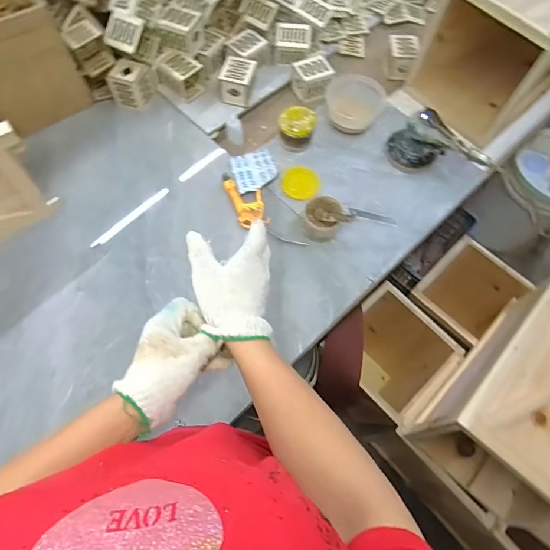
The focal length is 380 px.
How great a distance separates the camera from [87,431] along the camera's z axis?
33.5 cm

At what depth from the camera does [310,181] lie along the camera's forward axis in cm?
83.0

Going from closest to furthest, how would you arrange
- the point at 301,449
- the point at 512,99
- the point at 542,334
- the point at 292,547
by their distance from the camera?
the point at 292,547, the point at 301,449, the point at 542,334, the point at 512,99

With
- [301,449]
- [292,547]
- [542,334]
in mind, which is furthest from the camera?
[542,334]

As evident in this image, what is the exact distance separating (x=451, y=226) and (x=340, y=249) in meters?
0.802

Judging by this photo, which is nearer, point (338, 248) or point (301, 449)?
point (301, 449)

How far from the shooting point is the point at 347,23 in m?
1.020

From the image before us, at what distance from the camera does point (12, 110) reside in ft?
2.581

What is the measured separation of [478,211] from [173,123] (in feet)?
3.788

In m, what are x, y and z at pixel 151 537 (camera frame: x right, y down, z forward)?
(-0.061, 0.130, 0.190)

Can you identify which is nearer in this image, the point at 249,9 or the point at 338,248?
the point at 338,248

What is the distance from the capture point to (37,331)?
689 mm

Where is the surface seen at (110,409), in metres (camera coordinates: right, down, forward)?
(-0.149, 0.121, 0.347)

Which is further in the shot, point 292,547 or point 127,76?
point 127,76

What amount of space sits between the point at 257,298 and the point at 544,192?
1.200 meters

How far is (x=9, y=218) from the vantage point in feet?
2.365

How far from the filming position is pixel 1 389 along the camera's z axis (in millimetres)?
650

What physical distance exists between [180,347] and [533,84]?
834mm

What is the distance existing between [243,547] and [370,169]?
804 millimetres

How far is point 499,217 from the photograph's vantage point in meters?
1.380

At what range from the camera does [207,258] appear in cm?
44.6

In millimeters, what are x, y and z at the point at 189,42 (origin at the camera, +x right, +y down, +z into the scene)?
(-190, -519, 855)

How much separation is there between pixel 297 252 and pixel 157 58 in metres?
0.554
